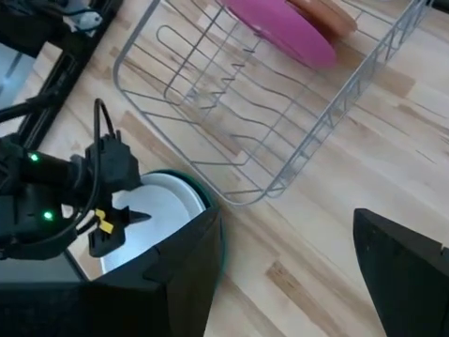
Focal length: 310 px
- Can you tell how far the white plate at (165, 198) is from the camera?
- ~49.8 centimetres
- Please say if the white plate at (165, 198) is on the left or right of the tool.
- left
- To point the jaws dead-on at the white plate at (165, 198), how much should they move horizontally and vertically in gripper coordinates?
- 16.8 centimetres left and 16.4 centimetres down
